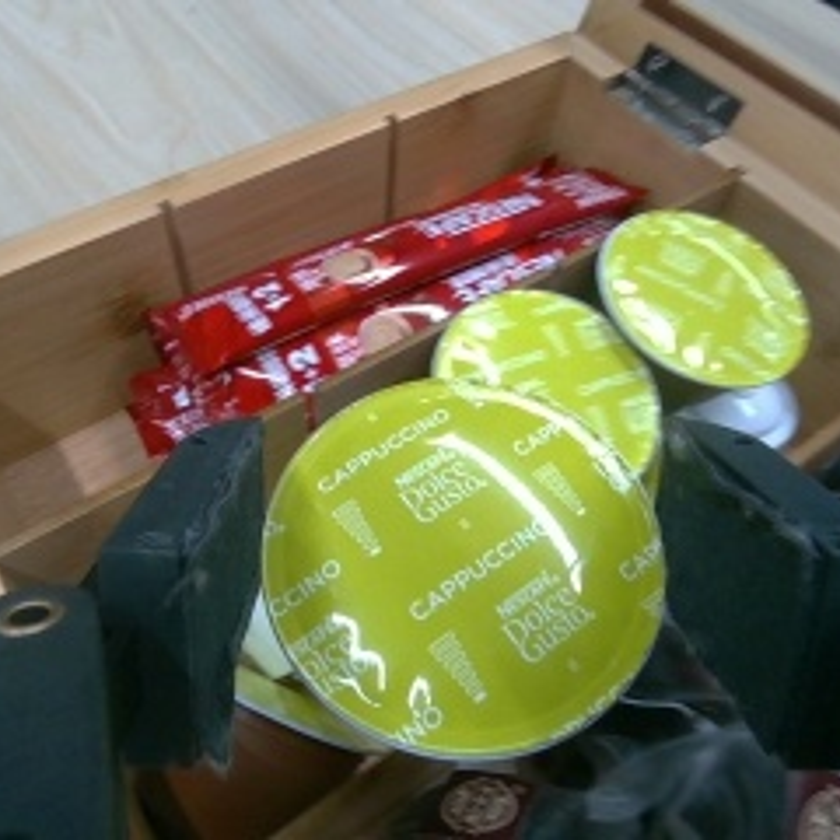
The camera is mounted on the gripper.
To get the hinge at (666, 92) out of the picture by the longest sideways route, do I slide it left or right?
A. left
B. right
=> A
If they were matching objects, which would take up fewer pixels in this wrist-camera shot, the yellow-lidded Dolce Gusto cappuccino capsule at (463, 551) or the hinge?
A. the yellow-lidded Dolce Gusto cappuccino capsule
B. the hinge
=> B
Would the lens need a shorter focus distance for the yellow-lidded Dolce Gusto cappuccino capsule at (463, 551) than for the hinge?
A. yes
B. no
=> A
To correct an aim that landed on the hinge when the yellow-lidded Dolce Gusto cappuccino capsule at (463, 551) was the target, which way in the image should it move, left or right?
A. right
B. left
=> B
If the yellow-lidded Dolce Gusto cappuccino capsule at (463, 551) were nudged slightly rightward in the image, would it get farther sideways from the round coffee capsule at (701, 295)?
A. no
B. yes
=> A
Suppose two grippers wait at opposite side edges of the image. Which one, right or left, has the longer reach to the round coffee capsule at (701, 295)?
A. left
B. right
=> A
